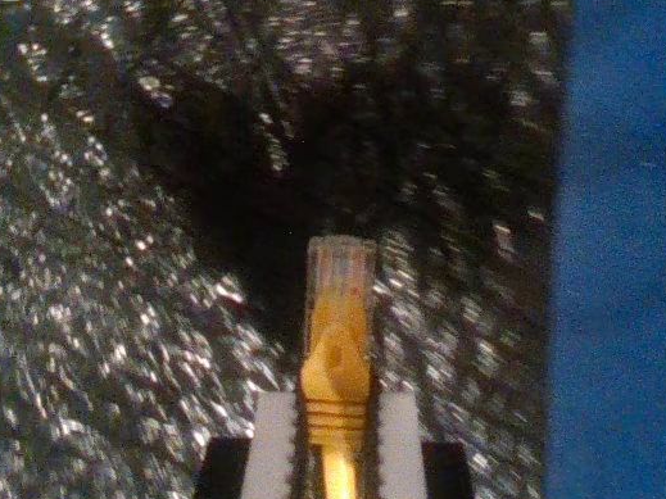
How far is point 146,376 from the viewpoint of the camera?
0.171 m

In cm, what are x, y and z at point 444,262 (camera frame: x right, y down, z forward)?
(2.5, 0.3, 17.3)

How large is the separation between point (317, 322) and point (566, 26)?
0.252 ft

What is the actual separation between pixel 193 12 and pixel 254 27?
0.036 ft

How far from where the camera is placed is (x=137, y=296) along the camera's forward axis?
16.2cm

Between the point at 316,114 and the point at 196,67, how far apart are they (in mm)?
24

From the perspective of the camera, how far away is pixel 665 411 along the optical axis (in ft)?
0.690

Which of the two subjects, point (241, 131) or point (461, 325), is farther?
point (461, 325)

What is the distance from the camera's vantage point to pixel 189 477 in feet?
0.613

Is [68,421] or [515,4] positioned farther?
[68,421]

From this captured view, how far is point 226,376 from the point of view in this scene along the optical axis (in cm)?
17.5

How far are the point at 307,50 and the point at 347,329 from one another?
0.052 metres

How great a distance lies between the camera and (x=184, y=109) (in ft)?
0.479

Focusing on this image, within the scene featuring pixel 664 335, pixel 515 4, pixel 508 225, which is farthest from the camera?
pixel 664 335

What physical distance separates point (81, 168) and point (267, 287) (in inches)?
1.76

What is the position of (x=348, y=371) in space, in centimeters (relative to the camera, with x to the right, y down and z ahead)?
(0.3, 2.1, 13.4)

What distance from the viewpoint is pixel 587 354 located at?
194 millimetres

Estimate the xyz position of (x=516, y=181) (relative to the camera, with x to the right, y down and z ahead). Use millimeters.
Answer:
(39, -15, 167)

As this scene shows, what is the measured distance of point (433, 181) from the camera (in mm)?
163

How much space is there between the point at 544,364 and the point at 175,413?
0.089 metres

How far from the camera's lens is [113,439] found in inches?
6.98

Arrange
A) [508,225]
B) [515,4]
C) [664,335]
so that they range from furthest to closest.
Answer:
[664,335], [508,225], [515,4]
